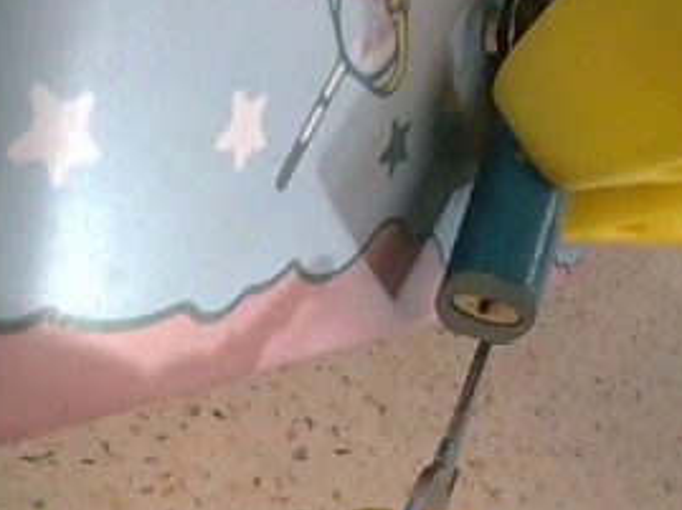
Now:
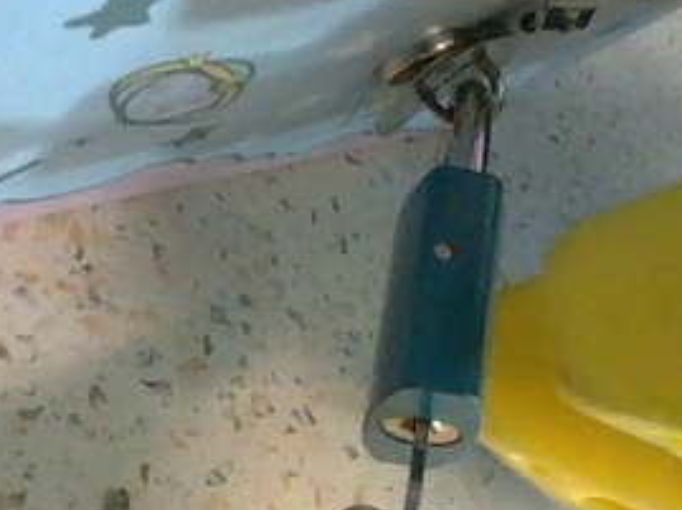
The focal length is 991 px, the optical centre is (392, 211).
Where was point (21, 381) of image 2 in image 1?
out of view
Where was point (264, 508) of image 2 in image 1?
out of view
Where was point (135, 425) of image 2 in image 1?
out of view
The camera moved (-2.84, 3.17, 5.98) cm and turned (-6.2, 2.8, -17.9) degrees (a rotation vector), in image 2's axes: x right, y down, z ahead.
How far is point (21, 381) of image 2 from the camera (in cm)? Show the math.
Match in image 1: out of view, so can't triangulate
Depth ≈ 10.6 cm
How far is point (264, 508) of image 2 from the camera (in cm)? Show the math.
Match in image 1: out of view, so can't triangulate
Depth ≈ 12.6 cm
